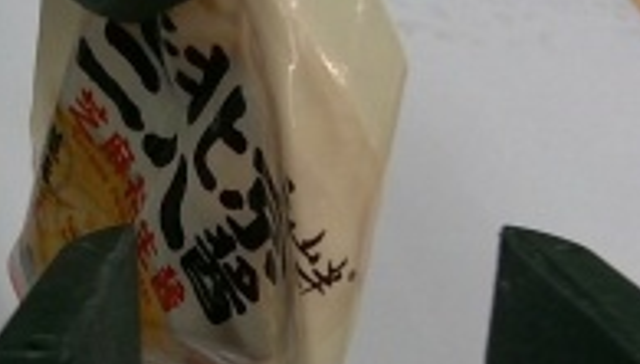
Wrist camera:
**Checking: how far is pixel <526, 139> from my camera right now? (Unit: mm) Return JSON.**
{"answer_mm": 392}

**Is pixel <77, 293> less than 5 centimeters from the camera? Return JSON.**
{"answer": false}

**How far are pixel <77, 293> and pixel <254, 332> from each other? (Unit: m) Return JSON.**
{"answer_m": 0.044}

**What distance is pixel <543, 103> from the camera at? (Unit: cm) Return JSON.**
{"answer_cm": 41.3}

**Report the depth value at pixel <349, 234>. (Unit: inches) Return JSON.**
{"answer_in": 3.9}

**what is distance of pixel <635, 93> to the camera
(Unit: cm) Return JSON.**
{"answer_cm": 44.1}

